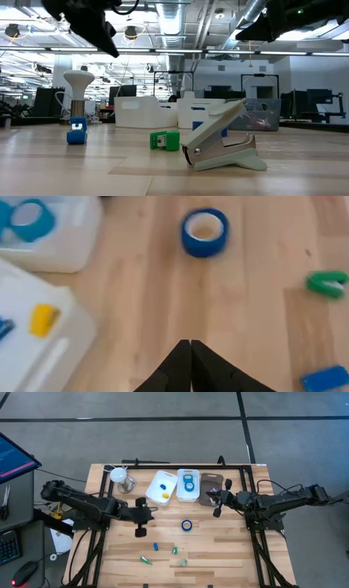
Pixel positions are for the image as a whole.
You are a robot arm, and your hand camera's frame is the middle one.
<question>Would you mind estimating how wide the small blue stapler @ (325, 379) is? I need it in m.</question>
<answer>I'd say 0.020 m.</answer>
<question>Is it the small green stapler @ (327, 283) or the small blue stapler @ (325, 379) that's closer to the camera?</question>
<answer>The small blue stapler is nearer.</answer>
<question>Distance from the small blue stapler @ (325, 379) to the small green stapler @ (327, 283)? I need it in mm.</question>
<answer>Just about 108 mm.</answer>
